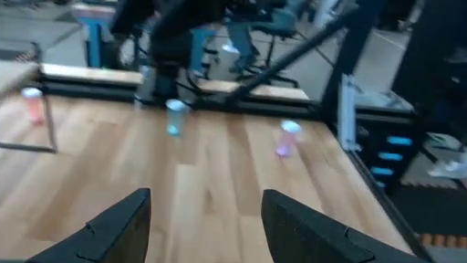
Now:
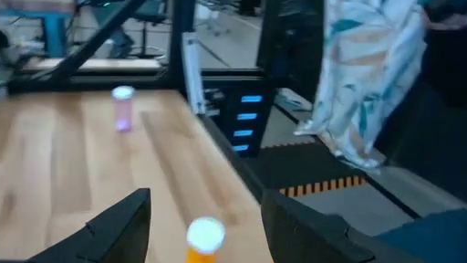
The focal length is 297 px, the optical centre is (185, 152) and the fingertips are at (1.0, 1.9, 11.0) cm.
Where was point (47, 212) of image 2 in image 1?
[235, 211]
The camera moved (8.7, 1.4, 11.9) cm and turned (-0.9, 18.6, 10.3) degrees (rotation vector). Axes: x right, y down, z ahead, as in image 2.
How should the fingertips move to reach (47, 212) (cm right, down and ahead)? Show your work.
Match in image 1: (235, 211)
Lens distortion: small
Corrected for the turn = (235, 211) rotated by (0.9, -18.6, -10.3) degrees = (148, 205)
Parallax in x = 148 − 47 = 101 px
Pixels from centre = 148 − 185 = -37 px
Depth = (focal length × move right − pixels from centre × move ahead) ÷ parallax = (297 × 8.7 − (-37) × 11.9) ÷ 101 = (2583.9 − (-440.3)) ÷ 101 = 3024.2 ÷ 101 = 29.9 cm
Right of the camera = (x − centre x) × depth ÷ focal length = (47 − 185) × 29.9 ÷ 297 = -13.9 cm
Down from the camera = (y − centre y) × depth ÷ focal length = (212 − 152) × 29.9 ÷ 297 = 6.0 cm
Offset = (right, down, depth) − fingertips = (-13.9, 6.0, 29.9) − (1.0, 1.9, 11.0) = (-14.9, 4.1, 18.9) cm
Is that point where the fingertips would close? no
